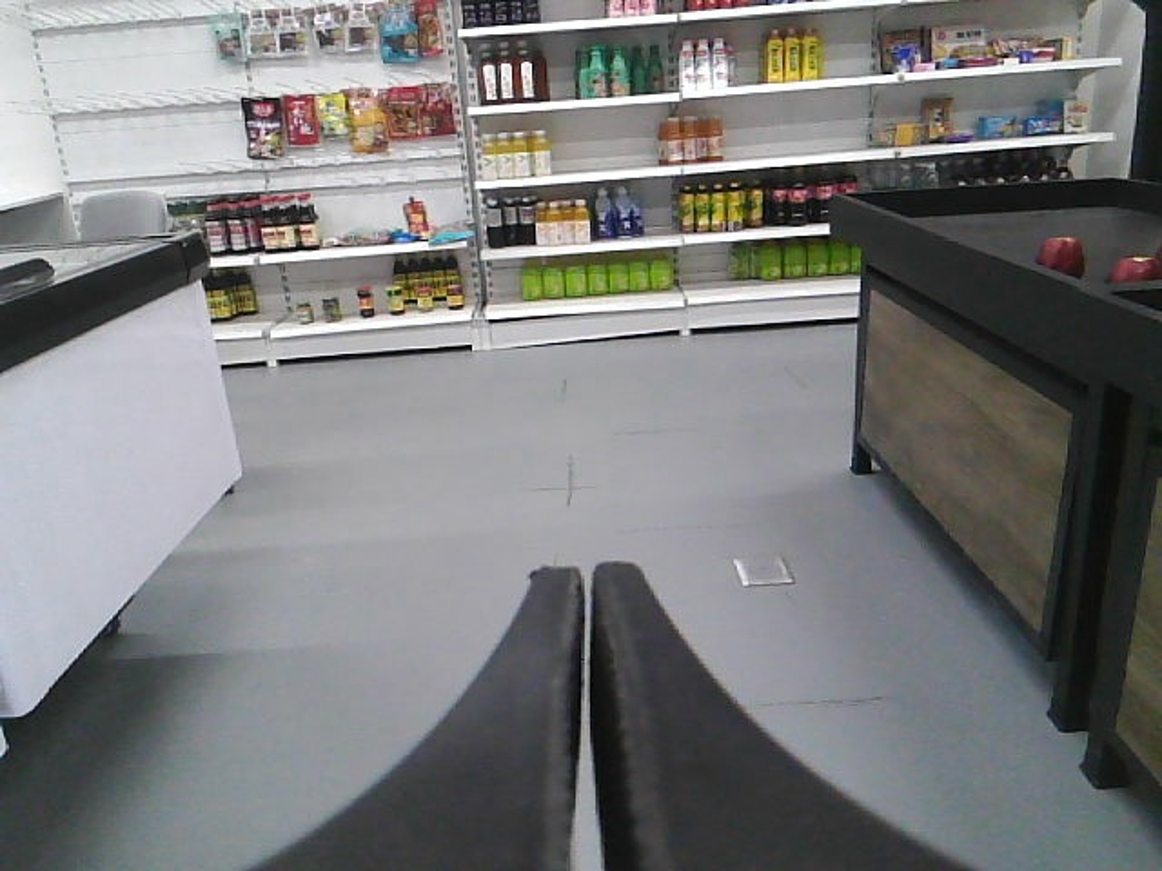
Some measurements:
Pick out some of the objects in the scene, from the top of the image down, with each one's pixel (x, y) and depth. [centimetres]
yellow bottle: [792, 40]; 377.1 cm
yellow bottle: [812, 44]; 377.7 cm
yellow bottle: [774, 46]; 377.7 cm
green bottle: [640, 78]; 392.7 cm
red snack bag: [300, 111]; 399.9 cm
white wall shelf: [650, 242]; 393.7 cm
green bottle: [794, 253]; 410.9 cm
red apple: [1064, 254]; 146.7 cm
red apple: [1137, 269]; 151.7 cm
green bottle: [618, 269]; 408.4 cm
green bottle: [661, 269]; 408.9 cm
green bottle: [638, 269]; 408.8 cm
green bottle: [531, 276]; 408.4 cm
green bottle: [552, 278]; 408.4 cm
green bottle: [598, 280]; 409.9 cm
green bottle: [576, 283]; 410.0 cm
black wooden display counter: [1014, 391]; 153.7 cm

